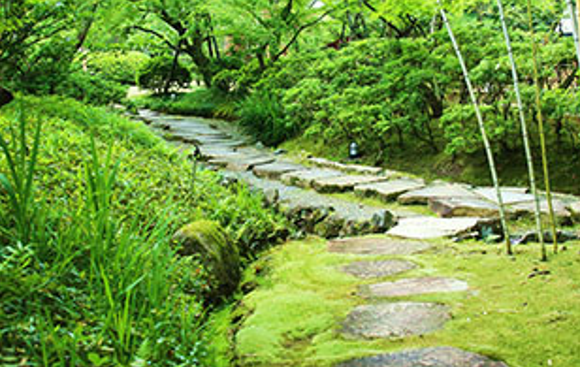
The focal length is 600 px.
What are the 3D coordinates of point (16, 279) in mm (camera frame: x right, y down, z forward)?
(-971, 339, 2199)

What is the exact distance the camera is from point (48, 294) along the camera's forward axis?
2265mm

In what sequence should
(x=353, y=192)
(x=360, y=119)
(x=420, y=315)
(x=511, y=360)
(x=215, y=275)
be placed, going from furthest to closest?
(x=360, y=119)
(x=353, y=192)
(x=215, y=275)
(x=420, y=315)
(x=511, y=360)

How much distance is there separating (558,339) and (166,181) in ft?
12.1

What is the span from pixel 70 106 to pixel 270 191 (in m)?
3.38

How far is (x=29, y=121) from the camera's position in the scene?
20.0 feet

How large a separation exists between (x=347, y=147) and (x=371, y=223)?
14.3ft

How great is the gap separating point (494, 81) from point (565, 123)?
96 cm

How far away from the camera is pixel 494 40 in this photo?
23.0ft

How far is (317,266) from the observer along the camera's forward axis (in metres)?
3.82

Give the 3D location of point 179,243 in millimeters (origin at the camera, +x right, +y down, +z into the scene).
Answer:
(-629, 344, 3503)

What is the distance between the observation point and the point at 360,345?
97.2 inches

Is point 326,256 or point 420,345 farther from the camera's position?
point 326,256

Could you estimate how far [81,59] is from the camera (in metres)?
10.8

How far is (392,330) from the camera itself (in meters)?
2.59

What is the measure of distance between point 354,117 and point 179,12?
6309 millimetres

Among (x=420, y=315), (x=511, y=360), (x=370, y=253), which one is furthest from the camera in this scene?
(x=370, y=253)

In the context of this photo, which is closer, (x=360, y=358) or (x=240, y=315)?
(x=360, y=358)

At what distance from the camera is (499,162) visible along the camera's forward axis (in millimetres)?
6977

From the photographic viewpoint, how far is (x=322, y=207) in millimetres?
5587

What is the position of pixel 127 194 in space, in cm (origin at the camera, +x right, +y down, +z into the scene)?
(-116, 8, 434)

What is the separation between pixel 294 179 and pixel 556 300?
4.92 metres
